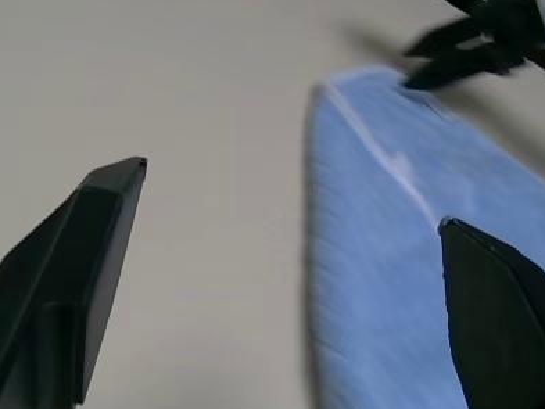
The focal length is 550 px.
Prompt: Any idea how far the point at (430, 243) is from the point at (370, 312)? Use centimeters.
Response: 8.0 centimeters

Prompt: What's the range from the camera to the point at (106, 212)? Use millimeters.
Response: 92 millimeters

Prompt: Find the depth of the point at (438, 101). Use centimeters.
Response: 47.2 centimeters

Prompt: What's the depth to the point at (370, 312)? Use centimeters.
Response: 26.5 centimeters

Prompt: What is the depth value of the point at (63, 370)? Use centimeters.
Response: 8.2 centimeters

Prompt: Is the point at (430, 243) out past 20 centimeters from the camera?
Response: Yes

